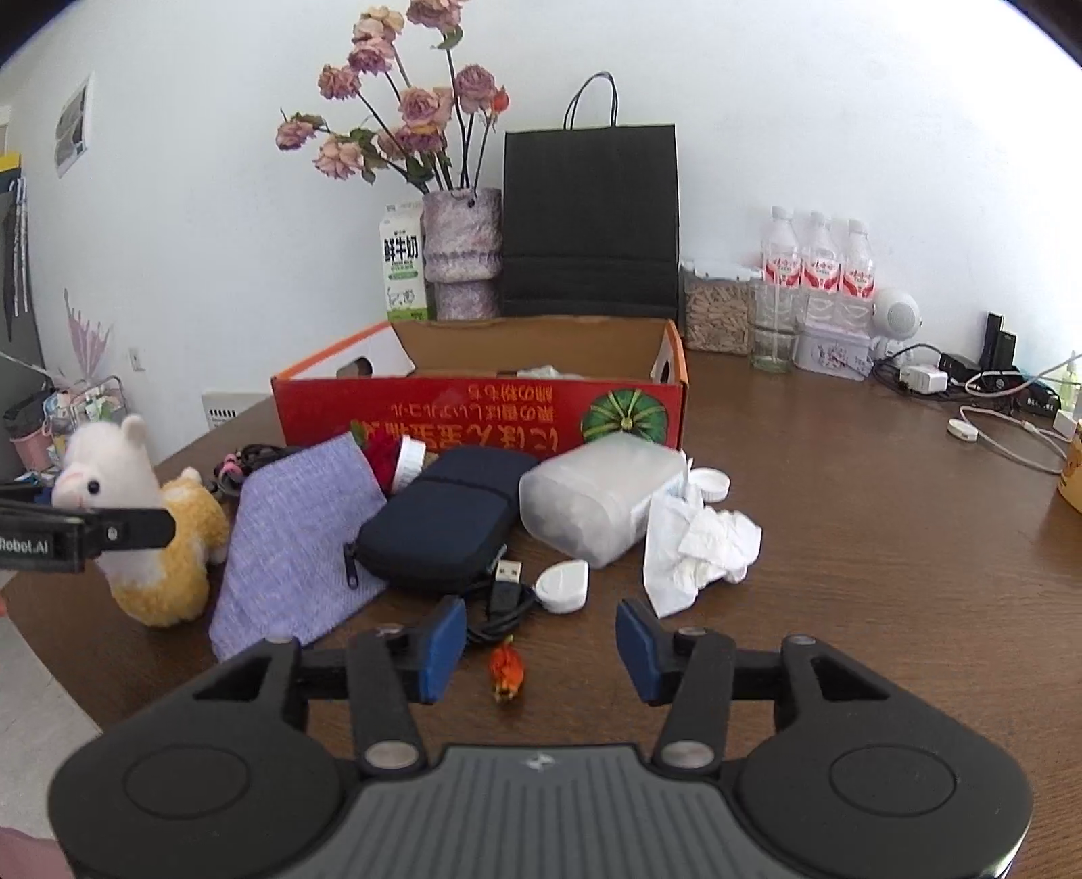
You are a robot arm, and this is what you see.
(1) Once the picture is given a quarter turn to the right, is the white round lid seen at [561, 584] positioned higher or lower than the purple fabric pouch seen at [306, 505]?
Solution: lower
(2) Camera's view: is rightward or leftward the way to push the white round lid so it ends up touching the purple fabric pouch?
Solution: leftward
